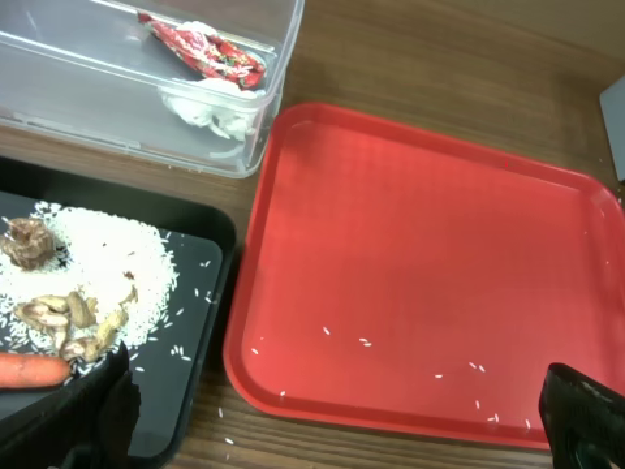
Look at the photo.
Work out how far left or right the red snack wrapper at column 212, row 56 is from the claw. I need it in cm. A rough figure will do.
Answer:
Left 13 cm
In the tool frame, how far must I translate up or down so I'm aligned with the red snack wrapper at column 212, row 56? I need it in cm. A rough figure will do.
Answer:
Up 5 cm
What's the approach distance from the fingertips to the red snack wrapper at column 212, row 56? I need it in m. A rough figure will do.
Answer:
0.39 m
